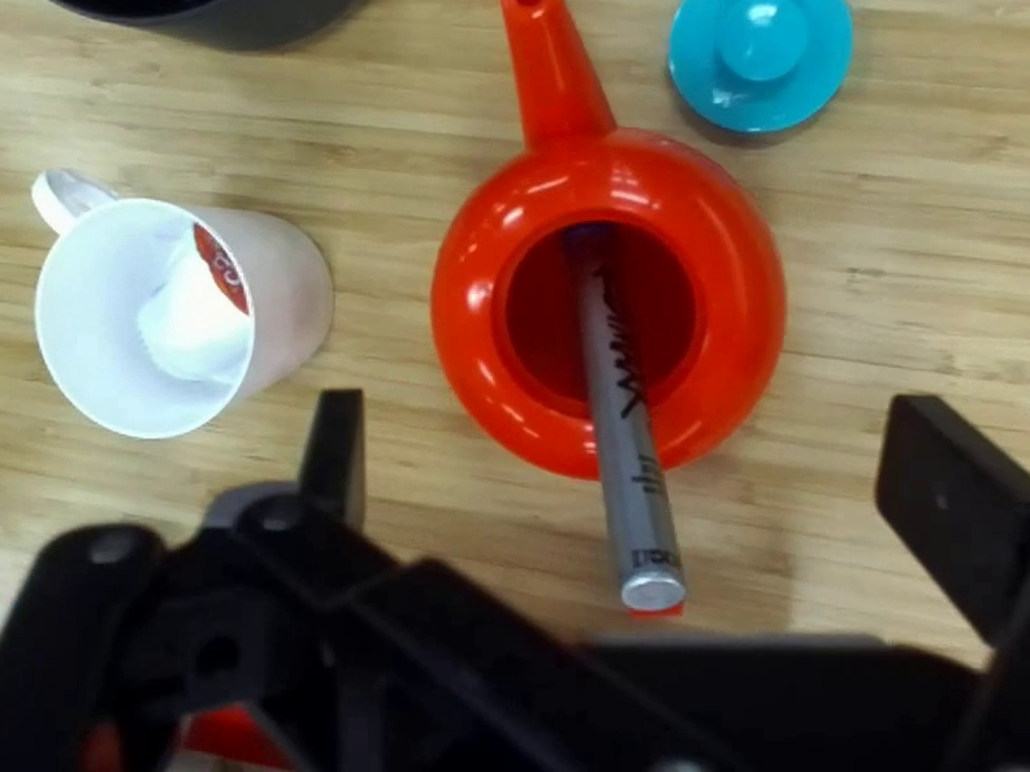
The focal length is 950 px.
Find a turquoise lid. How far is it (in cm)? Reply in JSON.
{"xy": [760, 26], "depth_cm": 29.7}
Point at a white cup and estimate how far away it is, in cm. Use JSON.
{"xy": [159, 351], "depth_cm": 32.5}
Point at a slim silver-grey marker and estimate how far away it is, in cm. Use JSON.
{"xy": [633, 475], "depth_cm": 21.9}
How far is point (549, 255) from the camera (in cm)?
28.3
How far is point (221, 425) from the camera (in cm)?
37.7
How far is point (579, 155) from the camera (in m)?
0.258
